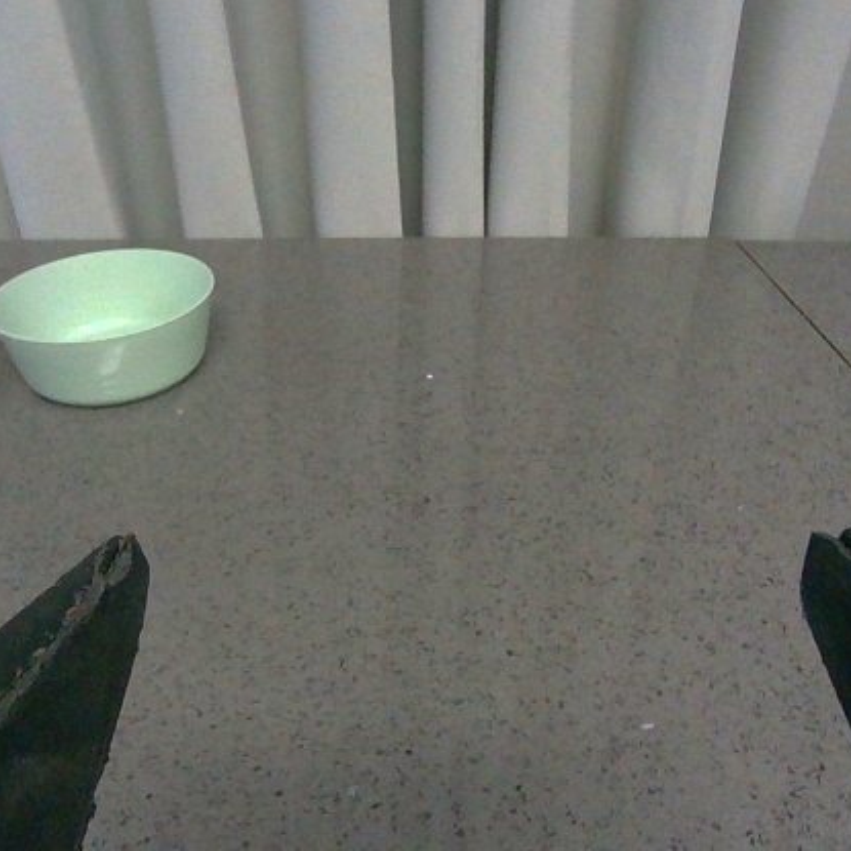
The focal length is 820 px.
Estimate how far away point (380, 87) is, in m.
0.572
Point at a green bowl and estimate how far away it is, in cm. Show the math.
Location: (105, 357)
Edge pixels: (5, 344), (207, 310)
Apparent size = √((207 - 5)² + (344 - 310)²) = 205 px
True size ≈ 9.8 cm
Distance from the camera = focal length × true size / apparent size = 820 × 9.8 / 205 = 39.2 cm
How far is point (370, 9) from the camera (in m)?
0.541
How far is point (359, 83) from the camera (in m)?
0.568
